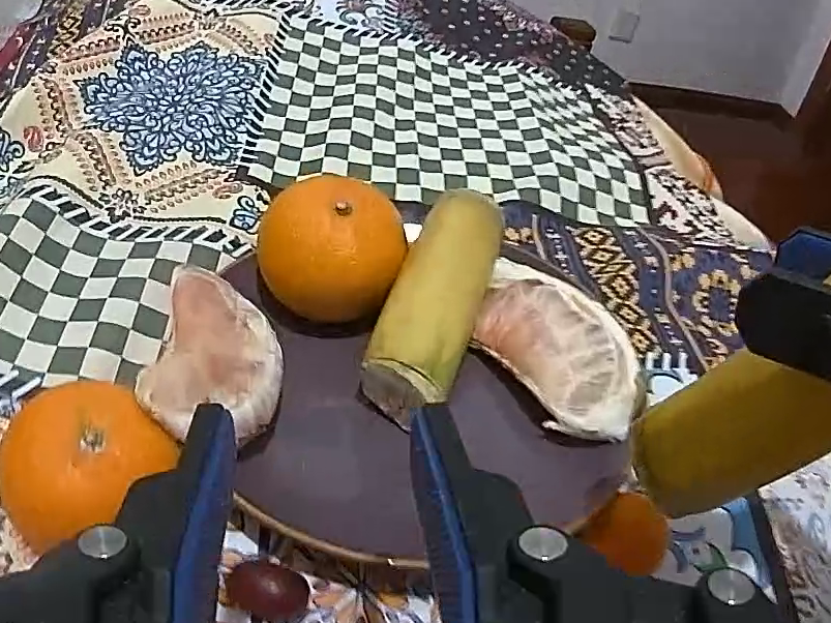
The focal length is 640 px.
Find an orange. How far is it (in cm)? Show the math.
Location: (327, 241)
Edge pixels: (296, 314), (361, 182)
Size in the image = √((361 - 296)² + (314 - 182)²) = 147 px
Physical size ≈ 6.3 cm
Distance = focal length · physical size / size in the image = 640 · 6.3 / 147 = 27.4 cm
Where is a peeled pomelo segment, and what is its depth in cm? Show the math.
Location: (218, 353)
Edge pixels: (164, 345), (280, 386)
Size in the image = √((280 - 164)² + (386 - 345)²) = 123 px
Physical size ≈ 4.6 cm
Distance = focal length · physical size / size in the image = 640 · 4.6 / 123 = 23.9 cm
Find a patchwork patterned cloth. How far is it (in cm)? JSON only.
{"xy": [40, 156], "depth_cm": 34.2}
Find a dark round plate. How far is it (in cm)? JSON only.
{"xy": [327, 474], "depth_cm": 21.9}
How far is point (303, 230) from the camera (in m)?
0.26
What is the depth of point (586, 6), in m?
1.52
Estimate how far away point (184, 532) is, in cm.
8.2
